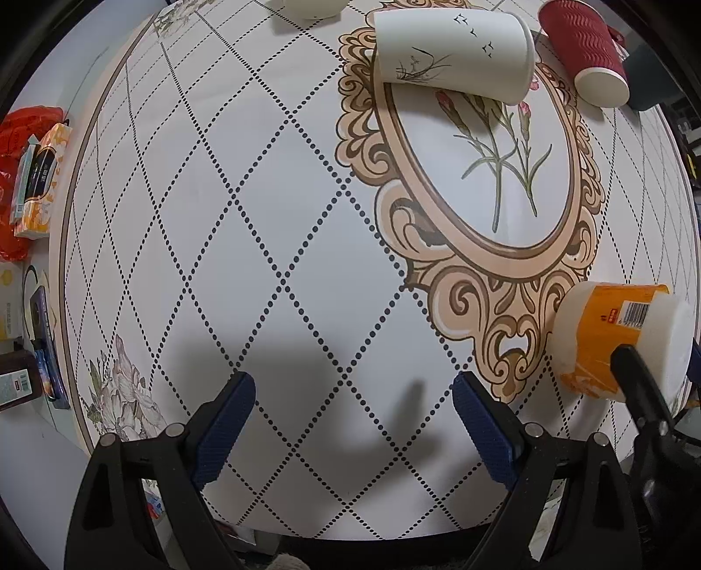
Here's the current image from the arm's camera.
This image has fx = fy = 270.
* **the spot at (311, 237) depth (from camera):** 14.3 centimeters
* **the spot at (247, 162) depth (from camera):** 14.2 centimeters
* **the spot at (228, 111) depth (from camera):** 14.1 centimeters
